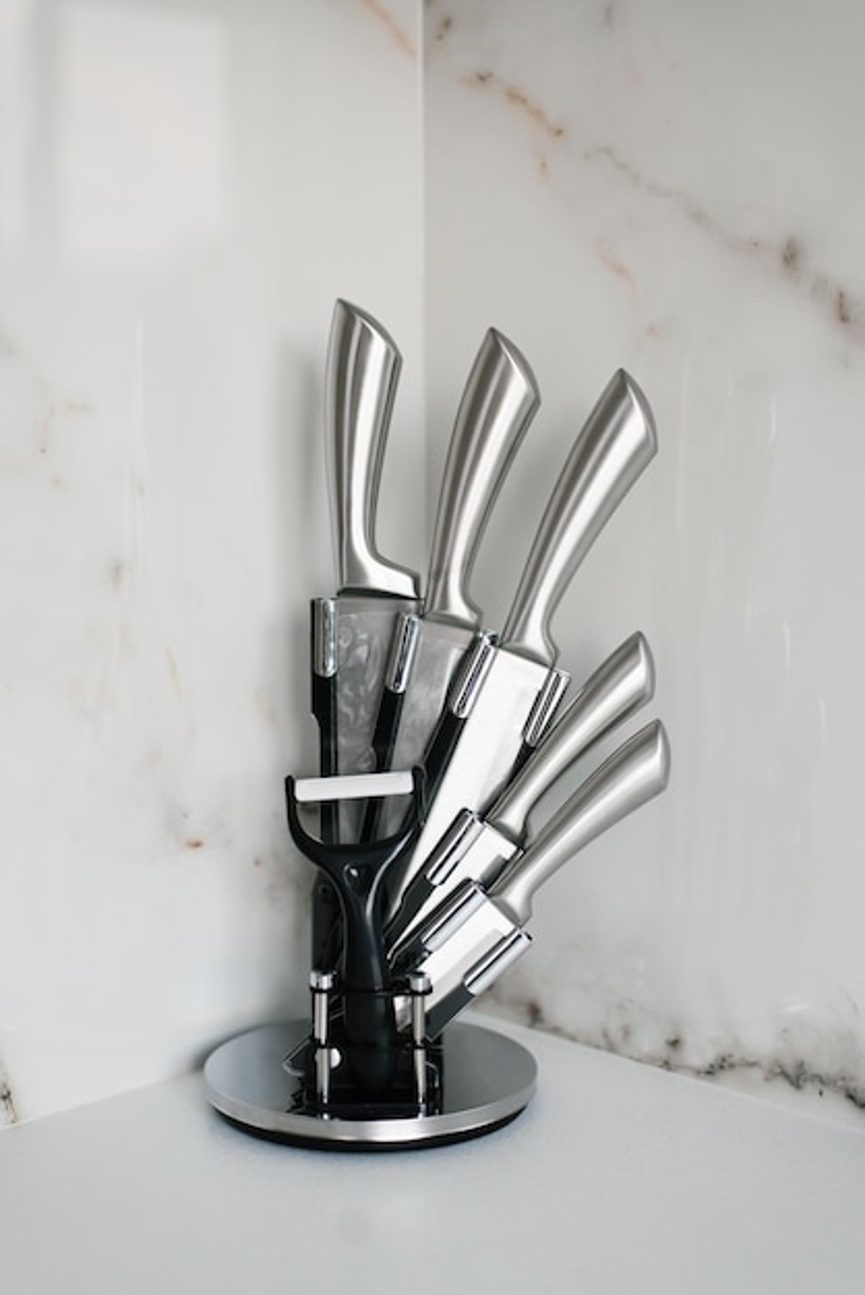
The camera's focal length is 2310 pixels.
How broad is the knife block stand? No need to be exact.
Width-wise, the knife block stand comes in at 142 mm.

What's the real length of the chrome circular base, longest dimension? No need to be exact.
Physically, the chrome circular base is about 145 mm in length.

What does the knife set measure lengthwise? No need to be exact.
The actual length of the knife set is close to 377 mm.

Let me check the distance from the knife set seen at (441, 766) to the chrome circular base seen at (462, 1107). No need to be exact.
In the real scene, the knife set seen at (441, 766) and the chrome circular base seen at (462, 1107) are separated by 160 mm, point to point.

